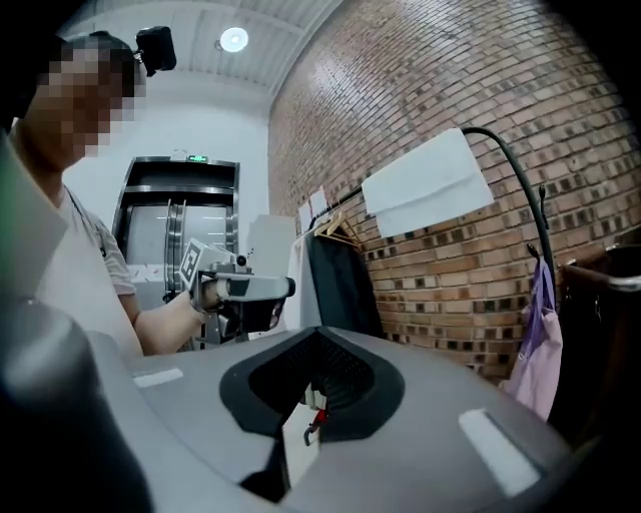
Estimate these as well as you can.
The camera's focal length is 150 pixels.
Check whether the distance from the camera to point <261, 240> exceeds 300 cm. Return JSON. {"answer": false}
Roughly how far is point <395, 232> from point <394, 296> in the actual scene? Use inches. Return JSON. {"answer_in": 15.3}
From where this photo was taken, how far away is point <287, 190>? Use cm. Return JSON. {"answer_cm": 182.5}
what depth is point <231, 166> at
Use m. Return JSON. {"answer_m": 2.165}
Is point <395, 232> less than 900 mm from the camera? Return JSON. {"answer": true}
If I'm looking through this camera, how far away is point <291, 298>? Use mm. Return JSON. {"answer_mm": 672}
